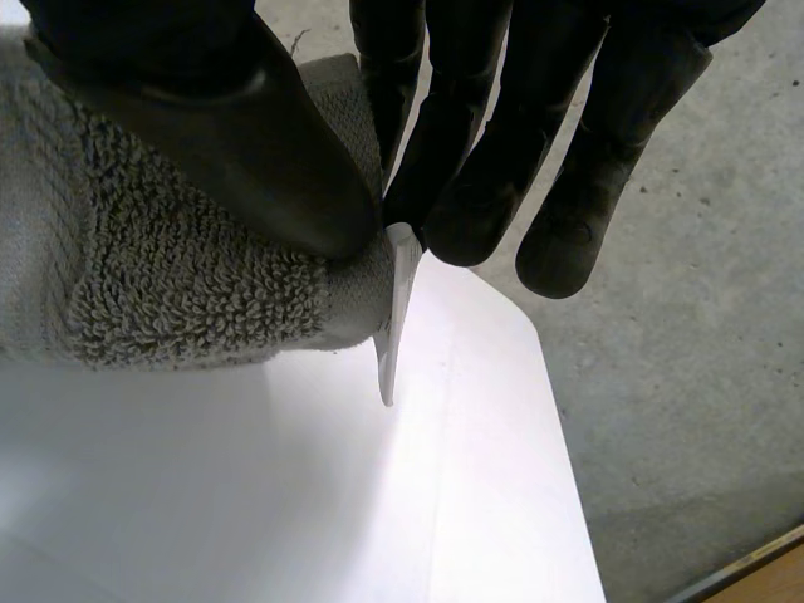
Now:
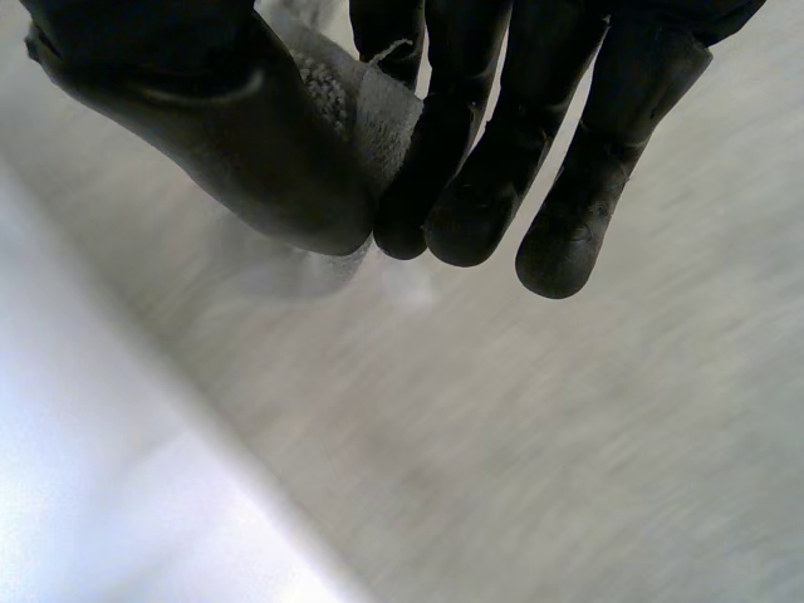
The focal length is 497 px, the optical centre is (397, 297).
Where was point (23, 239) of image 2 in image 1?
out of view
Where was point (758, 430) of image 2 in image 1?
out of view
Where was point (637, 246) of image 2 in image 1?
out of view
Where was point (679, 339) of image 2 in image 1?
out of view
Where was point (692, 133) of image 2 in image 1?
out of view
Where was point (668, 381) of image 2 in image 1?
out of view
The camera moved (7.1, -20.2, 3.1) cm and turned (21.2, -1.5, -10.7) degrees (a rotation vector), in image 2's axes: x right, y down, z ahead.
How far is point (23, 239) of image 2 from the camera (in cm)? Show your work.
Same point in image 1: out of view, so can't triangulate
Depth by eye ≈ 61.8 cm
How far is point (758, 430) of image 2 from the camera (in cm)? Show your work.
Same point in image 1: out of view, so can't triangulate
Depth by eye ≈ 52.6 cm
